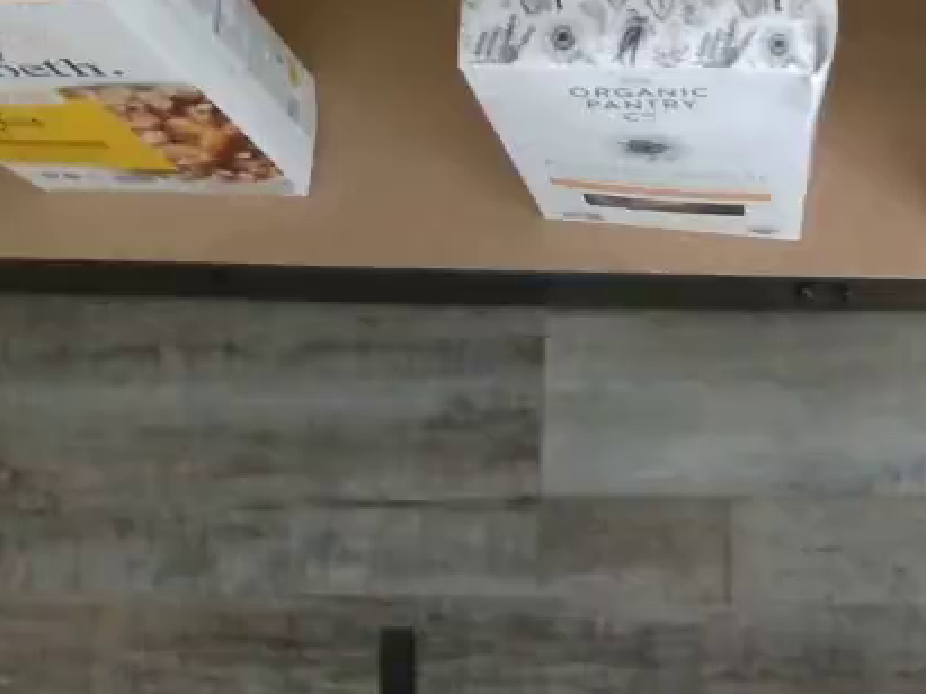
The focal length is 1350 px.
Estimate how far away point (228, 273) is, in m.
0.68
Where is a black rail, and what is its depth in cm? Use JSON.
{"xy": [825, 289], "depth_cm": 64.8}
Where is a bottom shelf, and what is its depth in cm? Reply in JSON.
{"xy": [399, 163], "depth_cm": 64.1}
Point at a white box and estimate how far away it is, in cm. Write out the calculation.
Position in the image: (645, 75)
Edge pixels: (463, 73), (827, 73)
Size in pixels = 827 - 463 = 364 px
Actual size ~ 12.2 cm
Distance = focal length * actual size / size in pixels = 1350 * 12.2 / 364 = 45.2 cm
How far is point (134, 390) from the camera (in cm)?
71.5
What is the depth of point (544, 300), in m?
0.70
